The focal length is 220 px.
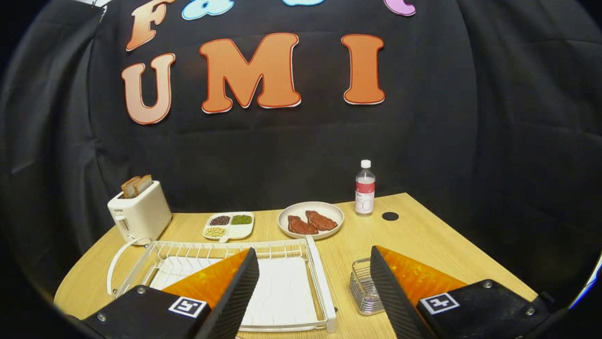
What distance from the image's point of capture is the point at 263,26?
0.630 meters

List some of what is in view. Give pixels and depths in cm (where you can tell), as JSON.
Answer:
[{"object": "small clear bottle", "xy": [365, 188]}, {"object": "small metal wire basket", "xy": [362, 291]}, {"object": "white wire dish rack", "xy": [322, 288]}, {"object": "wooden table", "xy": [415, 233], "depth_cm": 52.5}, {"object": "white toaster", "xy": [139, 212], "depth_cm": 48.6}]

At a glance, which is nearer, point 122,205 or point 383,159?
point 122,205

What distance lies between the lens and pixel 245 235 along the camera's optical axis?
1.919 ft

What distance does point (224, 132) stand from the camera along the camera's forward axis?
29.74 inches

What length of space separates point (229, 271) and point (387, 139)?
0.790 metres

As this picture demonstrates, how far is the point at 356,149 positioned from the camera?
0.796 m

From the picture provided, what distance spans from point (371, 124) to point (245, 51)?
0.542m

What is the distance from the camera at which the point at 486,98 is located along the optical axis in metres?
0.623

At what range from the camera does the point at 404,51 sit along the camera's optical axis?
67.8cm

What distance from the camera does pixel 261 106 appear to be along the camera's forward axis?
732 mm

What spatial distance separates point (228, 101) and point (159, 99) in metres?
0.293

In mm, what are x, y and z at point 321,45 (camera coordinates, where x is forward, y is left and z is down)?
(666, -67, -493)

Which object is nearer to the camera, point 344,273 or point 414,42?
point 344,273

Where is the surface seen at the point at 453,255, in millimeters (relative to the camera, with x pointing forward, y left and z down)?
(393, -345, 233)

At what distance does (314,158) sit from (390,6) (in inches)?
30.58

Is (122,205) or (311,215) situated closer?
(122,205)

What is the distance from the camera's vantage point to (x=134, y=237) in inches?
18.99
